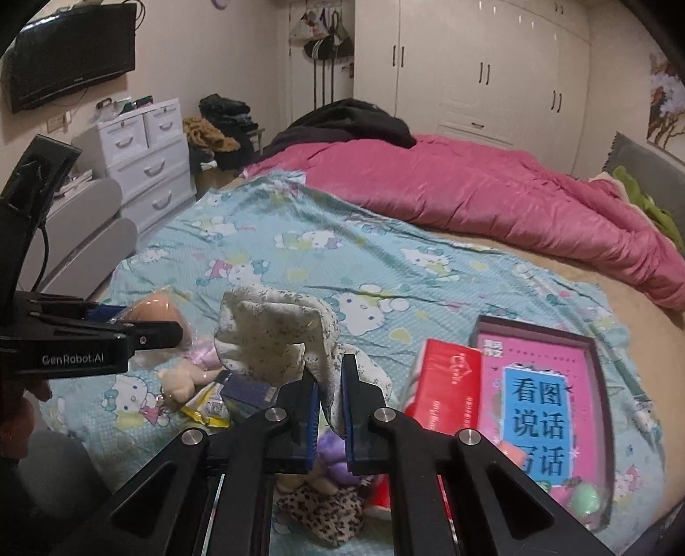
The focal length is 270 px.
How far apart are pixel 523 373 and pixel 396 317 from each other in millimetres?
208

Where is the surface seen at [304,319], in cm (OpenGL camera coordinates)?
(-1.5, -1.7, -10.9)

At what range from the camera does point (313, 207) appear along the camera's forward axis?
1.899 feet

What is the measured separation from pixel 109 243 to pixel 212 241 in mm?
745

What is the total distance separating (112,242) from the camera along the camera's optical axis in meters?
0.815

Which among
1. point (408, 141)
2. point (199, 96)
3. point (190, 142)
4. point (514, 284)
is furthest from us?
point (199, 96)

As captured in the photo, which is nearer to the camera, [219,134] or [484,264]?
[484,264]

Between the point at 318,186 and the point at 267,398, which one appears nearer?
the point at 267,398

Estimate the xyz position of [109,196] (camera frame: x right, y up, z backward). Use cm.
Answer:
(-92.4, 34.5, -75.1)

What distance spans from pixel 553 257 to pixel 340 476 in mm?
682

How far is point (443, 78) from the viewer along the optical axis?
1.845 m

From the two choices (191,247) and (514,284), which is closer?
(514,284)

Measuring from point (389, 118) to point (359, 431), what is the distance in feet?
3.885

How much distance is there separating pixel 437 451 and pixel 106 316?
0.218 metres

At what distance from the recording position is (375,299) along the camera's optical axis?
1.368 ft

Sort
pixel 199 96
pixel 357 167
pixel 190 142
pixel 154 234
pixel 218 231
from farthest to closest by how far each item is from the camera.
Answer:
pixel 199 96
pixel 190 142
pixel 154 234
pixel 357 167
pixel 218 231

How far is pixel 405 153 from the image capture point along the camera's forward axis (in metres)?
0.744

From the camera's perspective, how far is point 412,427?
0.232 ft

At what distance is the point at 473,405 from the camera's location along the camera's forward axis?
20.4 cm

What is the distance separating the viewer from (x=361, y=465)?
2.51 inches

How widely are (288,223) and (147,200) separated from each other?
39.43 inches

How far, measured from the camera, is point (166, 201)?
3.889 ft

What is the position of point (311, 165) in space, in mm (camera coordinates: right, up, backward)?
(-88, 329, -742)
